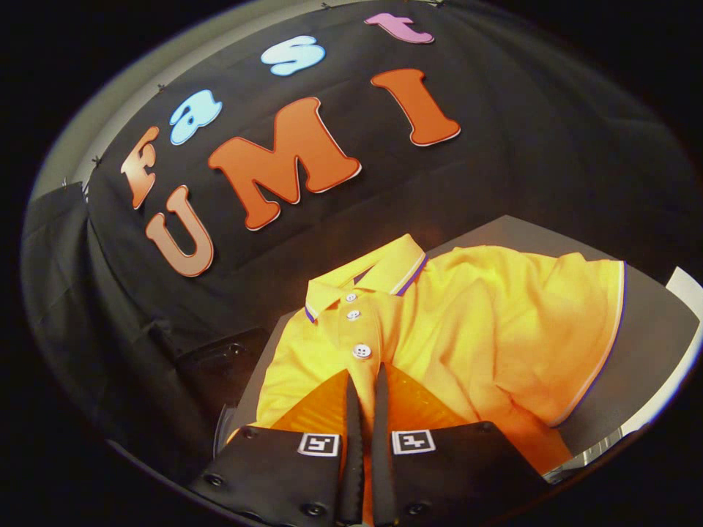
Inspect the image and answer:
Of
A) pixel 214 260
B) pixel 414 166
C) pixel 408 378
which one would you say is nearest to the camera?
pixel 408 378

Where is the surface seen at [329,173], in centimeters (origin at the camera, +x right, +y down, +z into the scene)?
(-6.4, -28.0, 59.3)

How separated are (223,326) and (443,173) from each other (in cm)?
101.2

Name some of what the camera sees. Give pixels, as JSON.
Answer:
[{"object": "grey table", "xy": [647, 344]}, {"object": "yellow polo shirt", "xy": [479, 330]}]

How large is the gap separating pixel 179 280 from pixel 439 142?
41.71 inches

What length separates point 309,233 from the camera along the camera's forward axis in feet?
2.191

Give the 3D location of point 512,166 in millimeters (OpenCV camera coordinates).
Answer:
(487, -348, 535)

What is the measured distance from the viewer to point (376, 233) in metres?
0.662

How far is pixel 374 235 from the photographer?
0.665 metres

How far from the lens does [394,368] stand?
12.9 centimetres

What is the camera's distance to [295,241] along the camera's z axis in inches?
26.78

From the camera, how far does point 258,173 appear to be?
0.594 meters

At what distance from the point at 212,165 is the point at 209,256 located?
1.146 feet

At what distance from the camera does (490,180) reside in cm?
56.8

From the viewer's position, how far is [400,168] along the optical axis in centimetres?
57.9

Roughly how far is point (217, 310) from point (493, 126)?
1212 millimetres

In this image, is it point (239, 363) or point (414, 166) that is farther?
point (414, 166)

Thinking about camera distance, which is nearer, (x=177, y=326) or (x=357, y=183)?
(x=357, y=183)
